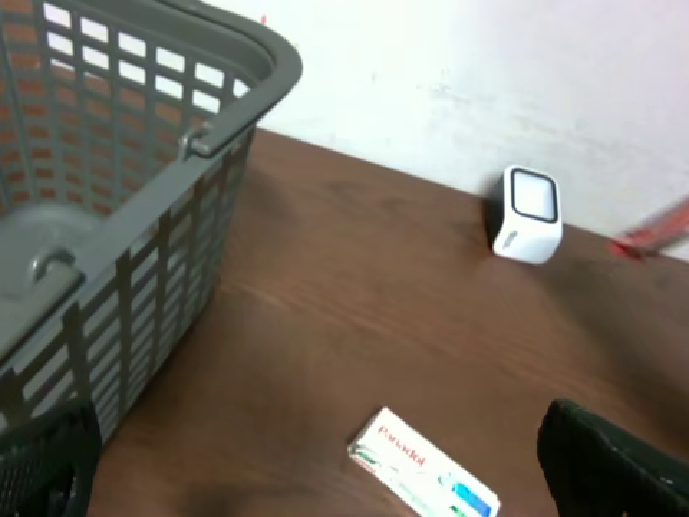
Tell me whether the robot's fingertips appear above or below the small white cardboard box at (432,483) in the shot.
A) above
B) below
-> A)
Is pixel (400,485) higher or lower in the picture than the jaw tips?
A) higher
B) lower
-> B)
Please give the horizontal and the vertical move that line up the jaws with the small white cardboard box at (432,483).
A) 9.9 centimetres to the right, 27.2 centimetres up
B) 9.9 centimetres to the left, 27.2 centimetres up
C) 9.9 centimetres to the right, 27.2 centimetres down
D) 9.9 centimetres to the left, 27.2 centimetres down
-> C)
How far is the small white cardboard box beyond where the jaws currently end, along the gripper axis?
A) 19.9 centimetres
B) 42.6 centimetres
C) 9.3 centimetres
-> A)
